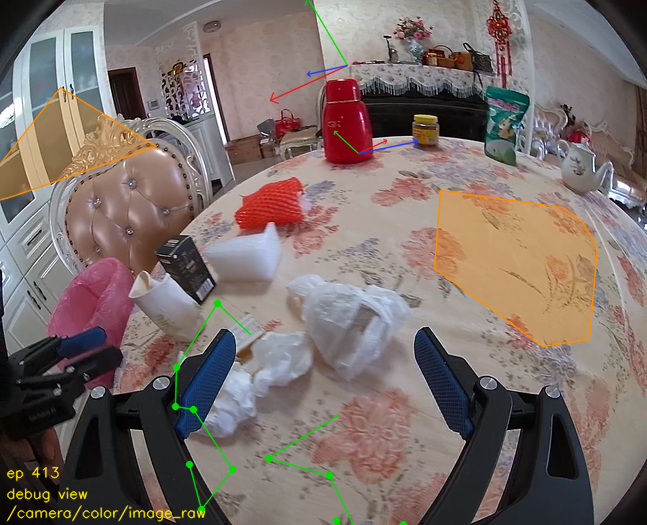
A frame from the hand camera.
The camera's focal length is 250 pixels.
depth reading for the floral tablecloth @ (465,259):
29.6 cm
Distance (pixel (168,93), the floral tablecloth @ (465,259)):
384.8 cm
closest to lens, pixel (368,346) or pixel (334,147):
pixel (368,346)
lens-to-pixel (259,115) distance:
339.9 cm
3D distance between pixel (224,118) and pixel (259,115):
61.1 cm
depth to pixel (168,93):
226.1 cm
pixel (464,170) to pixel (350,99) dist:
34.1 cm
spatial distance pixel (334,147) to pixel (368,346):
56.6 cm
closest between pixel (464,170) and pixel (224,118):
pixel (464,170)
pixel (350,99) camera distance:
52.7 cm
